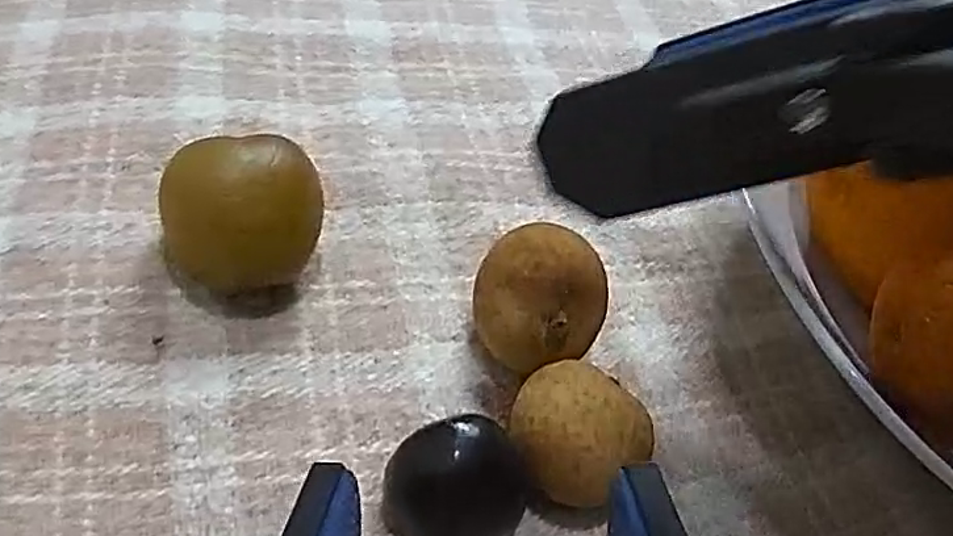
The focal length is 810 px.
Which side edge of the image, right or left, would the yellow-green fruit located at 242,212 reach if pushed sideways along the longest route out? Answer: right
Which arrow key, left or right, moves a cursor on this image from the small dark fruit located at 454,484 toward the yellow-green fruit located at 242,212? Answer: left
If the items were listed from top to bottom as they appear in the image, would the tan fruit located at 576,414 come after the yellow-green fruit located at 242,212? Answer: yes
